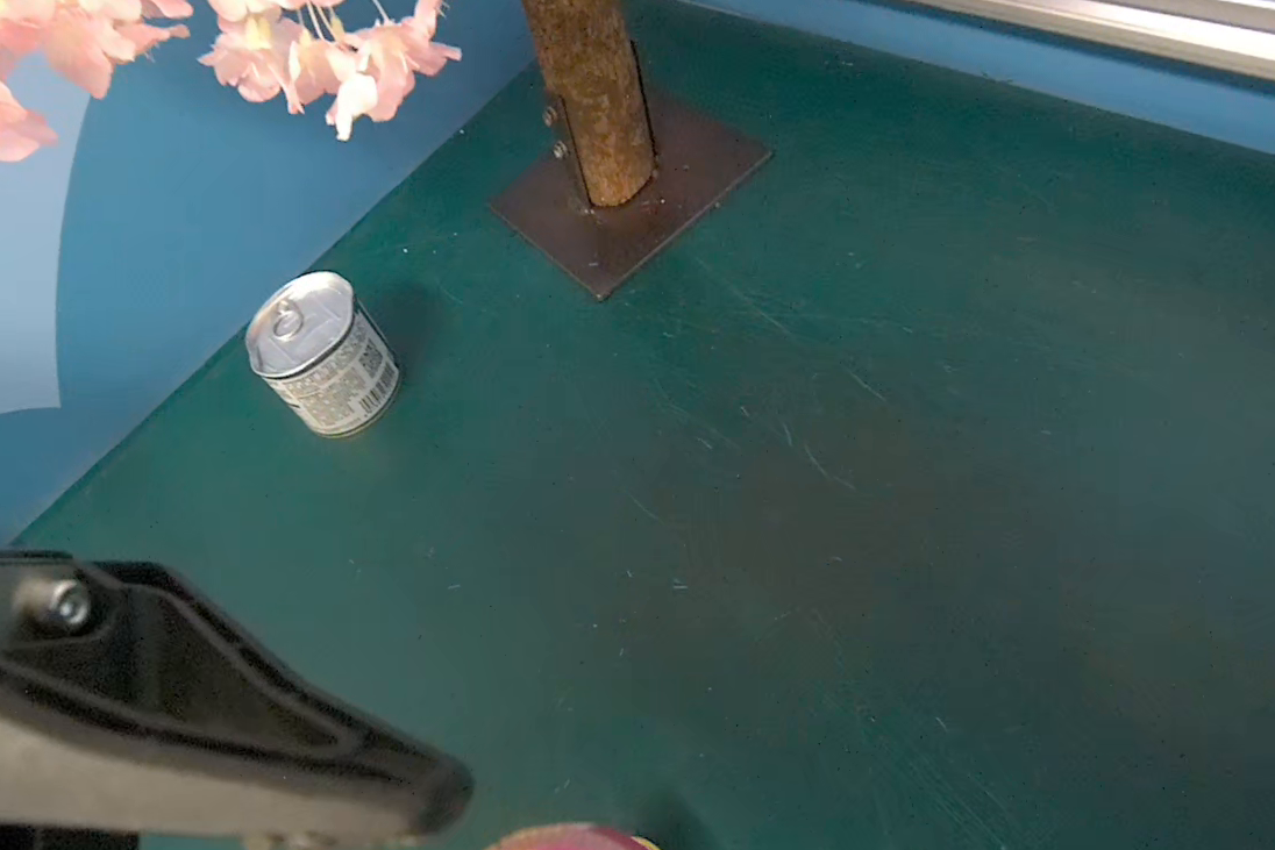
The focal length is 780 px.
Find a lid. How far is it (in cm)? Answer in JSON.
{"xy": [300, 322], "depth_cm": 48.2}
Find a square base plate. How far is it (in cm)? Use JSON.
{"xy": [603, 245], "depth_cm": 51.1}
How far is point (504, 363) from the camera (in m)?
0.494
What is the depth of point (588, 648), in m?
0.381
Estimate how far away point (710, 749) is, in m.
0.339
